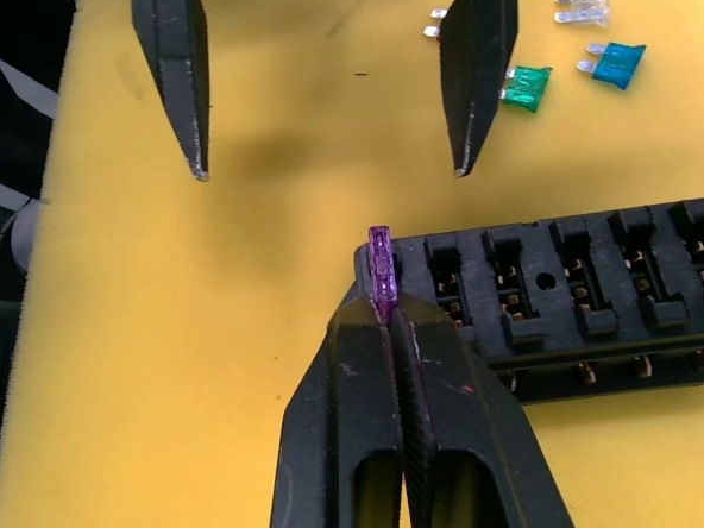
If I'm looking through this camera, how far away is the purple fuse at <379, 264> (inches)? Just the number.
4.2
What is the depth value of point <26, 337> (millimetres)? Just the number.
151
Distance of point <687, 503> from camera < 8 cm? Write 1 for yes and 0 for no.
0
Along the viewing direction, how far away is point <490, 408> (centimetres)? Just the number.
6.6
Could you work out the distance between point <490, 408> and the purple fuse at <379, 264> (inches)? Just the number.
1.9
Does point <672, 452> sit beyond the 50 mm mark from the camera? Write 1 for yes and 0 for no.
1
